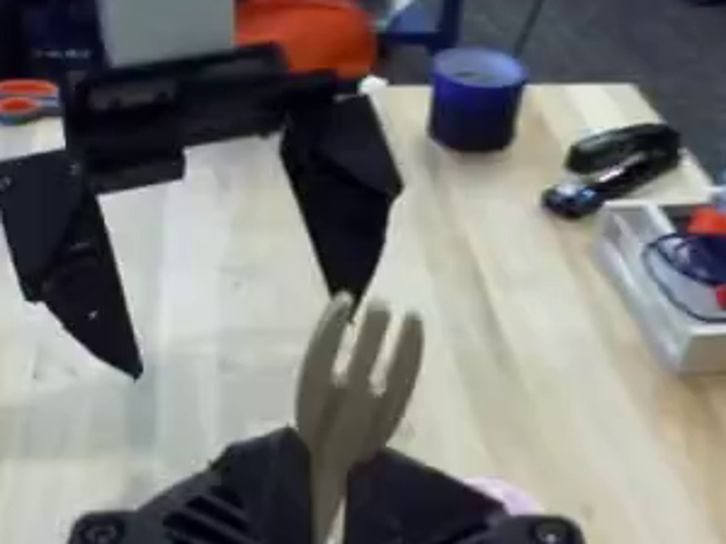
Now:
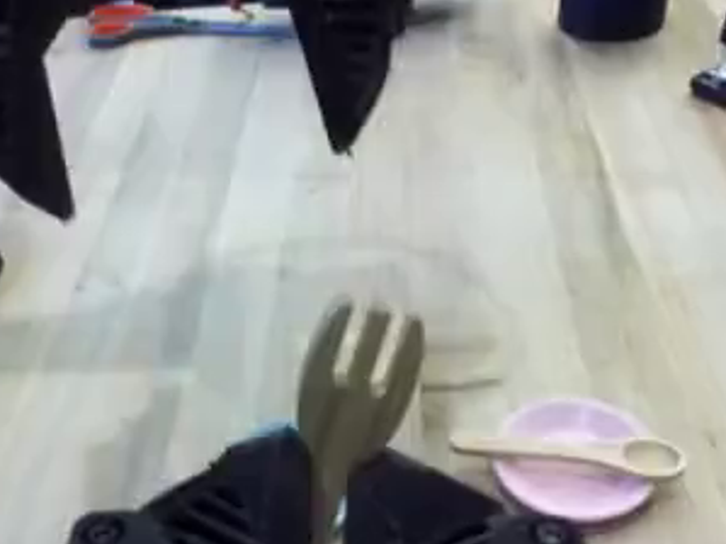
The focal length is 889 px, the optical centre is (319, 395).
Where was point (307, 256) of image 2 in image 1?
[243, 347]
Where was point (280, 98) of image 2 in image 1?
[195, 194]
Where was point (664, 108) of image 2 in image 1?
[520, 216]
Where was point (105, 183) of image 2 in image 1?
hidden
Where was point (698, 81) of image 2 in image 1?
[547, 196]
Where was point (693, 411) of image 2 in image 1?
[570, 487]
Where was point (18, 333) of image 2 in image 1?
out of view
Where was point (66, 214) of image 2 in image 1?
[142, 373]
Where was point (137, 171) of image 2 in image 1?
hidden
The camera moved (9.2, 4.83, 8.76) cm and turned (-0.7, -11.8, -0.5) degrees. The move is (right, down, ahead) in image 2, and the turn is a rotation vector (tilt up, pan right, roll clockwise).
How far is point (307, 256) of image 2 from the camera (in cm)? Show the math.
In image 1: (243, 347)
Lens distortion: small
With the camera's turn undone = (243, 347) rotated by (0.7, 11.8, 0.5) degrees = (427, 336)
Parallax in x = 427 - 307 = 120 px
Pixels from centre = 427 - 319 = 108 px
Depth = (focal length · move right - pixels from centre · move ahead) / parallax = (889 · 9.2 - 108 · 8.76) / 120 = (8178.8 - 946.08) / 120 = 7232.72 / 120 = 60.3 cm
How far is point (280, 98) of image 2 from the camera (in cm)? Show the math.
In image 1: (195, 194)
Lens distortion: small
With the camera's turn undone = (195, 194) rotated by (0.7, 11.8, 0.5) degrees = (381, 184)
Parallax in x = 381 - 280 = 101 px
Pixels from centre = 381 - 319 = 62 px
Depth = (focal length · move right - pixels from centre · move ahead) / parallax = (889 · 9.2 - 62 · 8.76) / 101 = (8178.8 - 543.12) / 101 = 7635.68 / 101 = 75.6 cm
